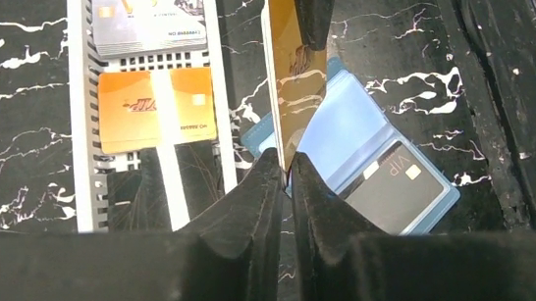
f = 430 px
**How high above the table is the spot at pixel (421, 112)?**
0.0 centimetres

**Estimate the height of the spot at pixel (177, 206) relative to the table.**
1.5 centimetres

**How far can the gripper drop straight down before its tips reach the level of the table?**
19.8 centimetres

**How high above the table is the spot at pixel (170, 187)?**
1.5 centimetres

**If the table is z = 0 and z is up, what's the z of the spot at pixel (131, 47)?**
1.7 centimetres

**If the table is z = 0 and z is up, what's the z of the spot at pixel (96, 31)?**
2.1 centimetres

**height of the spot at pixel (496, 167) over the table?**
0.0 centimetres

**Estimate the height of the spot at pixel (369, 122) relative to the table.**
1.5 centimetres

